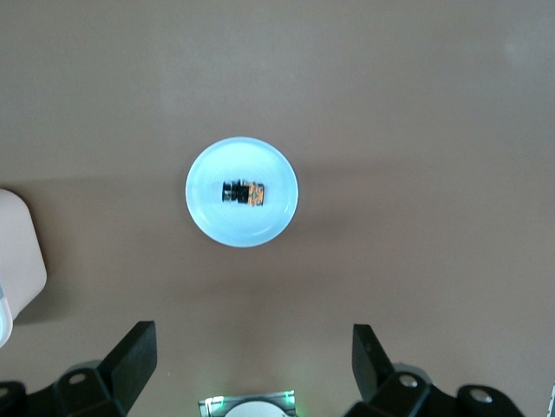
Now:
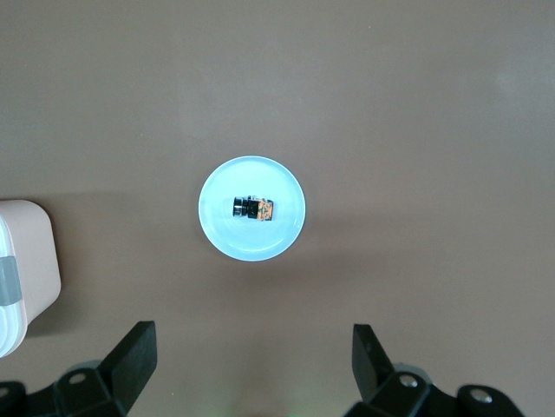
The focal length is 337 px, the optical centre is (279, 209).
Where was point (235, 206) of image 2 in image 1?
[224, 191]
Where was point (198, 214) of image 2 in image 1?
[185, 199]
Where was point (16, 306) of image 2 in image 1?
[0, 305]
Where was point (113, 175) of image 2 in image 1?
[92, 160]
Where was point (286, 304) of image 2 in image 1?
[279, 287]
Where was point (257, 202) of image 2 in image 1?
[248, 187]
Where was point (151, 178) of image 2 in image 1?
[133, 162]
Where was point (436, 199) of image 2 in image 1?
[434, 180]
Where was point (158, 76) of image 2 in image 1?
[134, 49]
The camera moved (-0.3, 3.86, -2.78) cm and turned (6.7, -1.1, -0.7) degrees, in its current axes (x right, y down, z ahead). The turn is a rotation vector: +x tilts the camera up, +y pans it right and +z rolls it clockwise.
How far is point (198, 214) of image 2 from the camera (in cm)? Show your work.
Same point in image 1: (185, 199)
Lens distortion: small
With the camera's turn undone = (185, 199) rotated by (-6.7, 1.1, 0.7) degrees = (192, 237)
Parallax in y = 237 - 214 = 23 px
Pixels from centre = 237 - 209 = 28 px
Depth = (focal length * move down - pixels from centre * move ahead) / parallax = (337 * 3.86 - 28 * (-2.78)) / 23 = (1300.82 - (-77.84)) / 23 = 1378.66 / 23 = 59.9 cm
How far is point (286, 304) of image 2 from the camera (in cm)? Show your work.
Same point in image 1: (279, 287)
Lens distortion: small
With the camera's turn undone = (279, 287) rotated by (-6.7, 1.1, 0.7) degrees = (284, 330)
Parallax in y = 330 - 304 = 26 px
Pixels from centre = 330 - 209 = 121 px
Depth = (focal length * move down - pixels from centre * move ahead) / parallax = (337 * 3.86 - 121 * (-2.78)) / 26 = (1300.82 - (-336.38)) / 26 = 1637.2 / 26 = 63.0 cm
